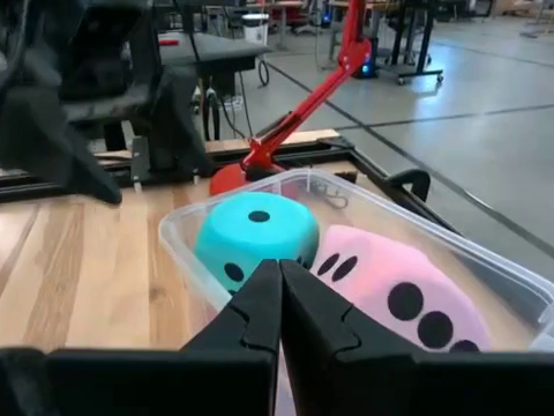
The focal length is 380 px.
**Would the spot at [495, 214] be farther from the viewpoint than the spot at [301, 84]? Yes or no?**
no

**The spot at [414, 141] or the spot at [294, 229]: which one is nearer the camera?**
the spot at [294, 229]

**What is the depth value of the spot at [453, 202]?**
2.33m

**Depth of the spot at [29, 21] from the viewer?**
0.23m

**Is the spot at [79, 201] nearer than 0.26m to the camera or not? Yes or no?**
no

